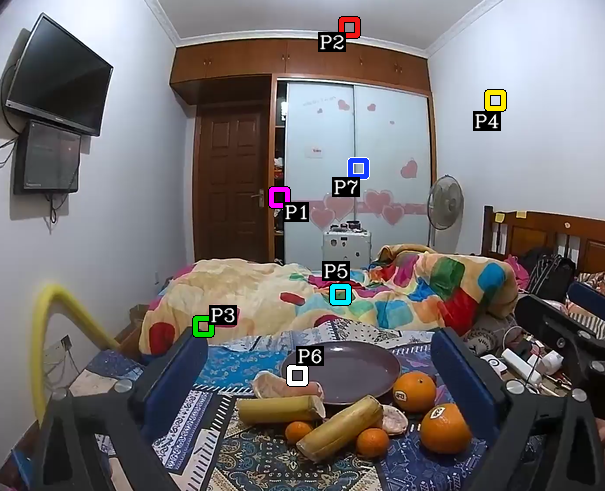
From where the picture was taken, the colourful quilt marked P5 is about 0.9 m away.
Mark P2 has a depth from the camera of 1.8 m.
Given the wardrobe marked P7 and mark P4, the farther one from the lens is the wardrobe marked P7.
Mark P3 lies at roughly 0.7 m from the camera.
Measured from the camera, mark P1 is 2.3 m away.
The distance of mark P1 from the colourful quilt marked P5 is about 1.6 m.
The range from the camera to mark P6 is 0.4 m.
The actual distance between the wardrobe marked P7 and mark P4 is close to 1.3 m.
